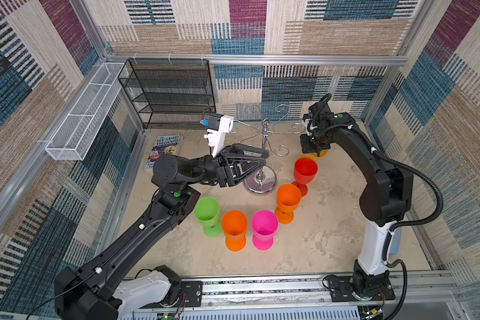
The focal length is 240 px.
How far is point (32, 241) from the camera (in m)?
0.626
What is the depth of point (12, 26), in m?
0.579
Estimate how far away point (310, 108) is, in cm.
78.6
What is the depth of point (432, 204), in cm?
84.9
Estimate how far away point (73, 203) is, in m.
0.779
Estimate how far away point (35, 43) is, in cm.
64.3
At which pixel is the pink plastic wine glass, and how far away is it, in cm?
(264, 226), 79.7 cm
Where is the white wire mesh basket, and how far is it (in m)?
(69, 141), 0.711 m
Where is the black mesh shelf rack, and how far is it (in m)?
(178, 93), 1.124 m
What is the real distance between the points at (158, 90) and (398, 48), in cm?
106.0
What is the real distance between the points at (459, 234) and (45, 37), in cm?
138.7
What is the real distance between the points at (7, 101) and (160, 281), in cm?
58.0
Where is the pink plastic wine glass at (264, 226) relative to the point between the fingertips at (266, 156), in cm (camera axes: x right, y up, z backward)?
1.9, -24.9, -30.0
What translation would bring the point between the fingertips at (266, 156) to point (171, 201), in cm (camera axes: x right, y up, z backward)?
-20.5, -9.7, -1.6
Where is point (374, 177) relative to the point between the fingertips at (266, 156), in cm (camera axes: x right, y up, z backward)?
24.1, -4.5, -2.2
